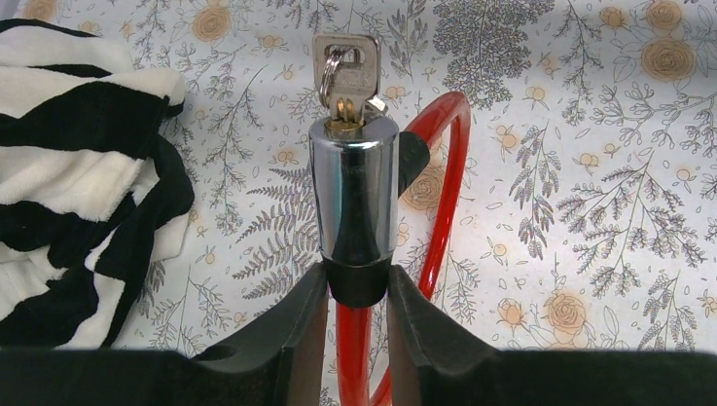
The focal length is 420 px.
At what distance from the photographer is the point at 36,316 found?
1.142 feet

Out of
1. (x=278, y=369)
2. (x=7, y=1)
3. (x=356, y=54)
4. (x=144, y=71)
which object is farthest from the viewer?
(x=7, y=1)

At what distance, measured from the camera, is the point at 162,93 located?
1.111ft

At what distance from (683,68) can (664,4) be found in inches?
2.36

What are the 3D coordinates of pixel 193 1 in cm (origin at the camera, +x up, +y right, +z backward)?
(20.0, -16.5, -42.4)

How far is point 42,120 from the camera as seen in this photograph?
30.7 cm

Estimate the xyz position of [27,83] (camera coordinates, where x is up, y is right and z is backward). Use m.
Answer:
(0.095, -0.264, -0.339)

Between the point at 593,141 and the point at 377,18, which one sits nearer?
the point at 593,141

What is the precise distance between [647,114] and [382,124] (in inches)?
12.19

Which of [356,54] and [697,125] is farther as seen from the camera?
[697,125]

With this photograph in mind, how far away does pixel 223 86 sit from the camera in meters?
0.39

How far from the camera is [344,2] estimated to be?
1.298 feet

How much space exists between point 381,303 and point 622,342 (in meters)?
0.17

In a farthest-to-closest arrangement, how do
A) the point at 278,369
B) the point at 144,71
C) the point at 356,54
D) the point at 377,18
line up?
the point at 377,18, the point at 144,71, the point at 356,54, the point at 278,369

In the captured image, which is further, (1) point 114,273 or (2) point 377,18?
(2) point 377,18

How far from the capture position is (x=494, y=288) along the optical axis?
31.0 cm

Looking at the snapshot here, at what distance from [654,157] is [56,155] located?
44.9 centimetres

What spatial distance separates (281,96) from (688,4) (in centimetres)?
34.9

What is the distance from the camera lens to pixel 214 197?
0.37 m

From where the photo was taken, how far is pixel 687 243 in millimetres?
297

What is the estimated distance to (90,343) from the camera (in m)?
0.34

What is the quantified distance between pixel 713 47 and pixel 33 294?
0.60m

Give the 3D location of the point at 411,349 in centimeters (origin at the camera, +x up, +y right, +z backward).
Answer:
(-2.7, 1.0, -7.6)
